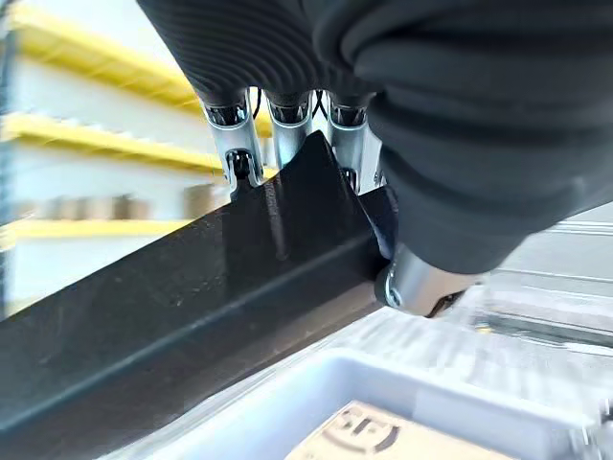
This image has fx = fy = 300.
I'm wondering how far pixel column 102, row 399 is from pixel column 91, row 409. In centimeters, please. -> 1.0
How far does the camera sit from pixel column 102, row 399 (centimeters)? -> 9.9
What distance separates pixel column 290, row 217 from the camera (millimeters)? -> 103
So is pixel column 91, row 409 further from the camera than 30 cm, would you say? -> nope
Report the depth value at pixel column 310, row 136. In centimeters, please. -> 12.7
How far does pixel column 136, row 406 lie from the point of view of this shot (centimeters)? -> 10.7
